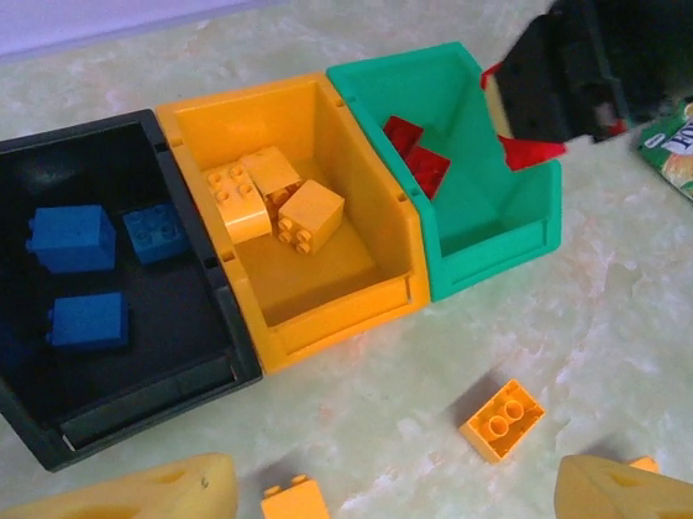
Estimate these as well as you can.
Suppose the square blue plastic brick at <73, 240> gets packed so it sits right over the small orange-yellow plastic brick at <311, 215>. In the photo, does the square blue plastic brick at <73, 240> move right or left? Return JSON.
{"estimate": "right"}
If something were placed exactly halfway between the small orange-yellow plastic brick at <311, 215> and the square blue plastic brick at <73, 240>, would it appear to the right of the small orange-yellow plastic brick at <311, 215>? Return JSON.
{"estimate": "no"}
